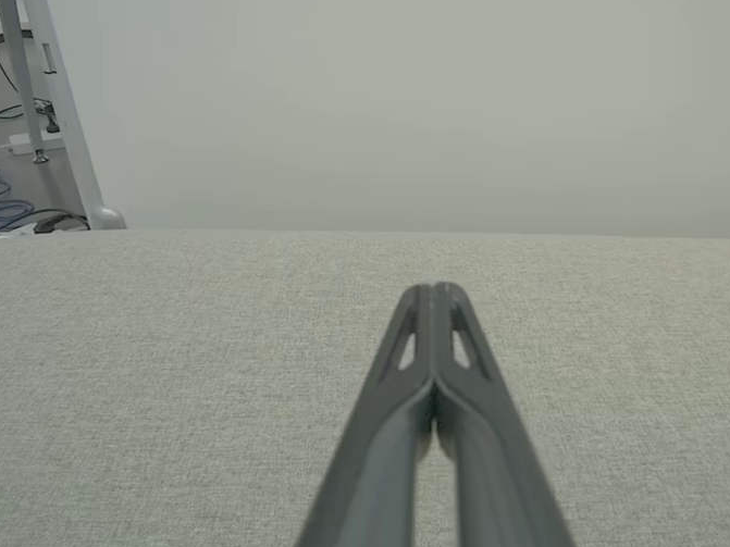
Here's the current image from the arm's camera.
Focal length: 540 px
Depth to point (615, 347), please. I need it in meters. approximately 0.319 m
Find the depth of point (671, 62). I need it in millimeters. approximately 558 mm
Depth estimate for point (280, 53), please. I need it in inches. approximately 23.8 in
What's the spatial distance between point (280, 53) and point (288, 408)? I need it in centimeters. approximately 45.6 cm
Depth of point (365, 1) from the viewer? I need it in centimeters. approximately 56.3 cm
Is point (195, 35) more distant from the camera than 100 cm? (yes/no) no
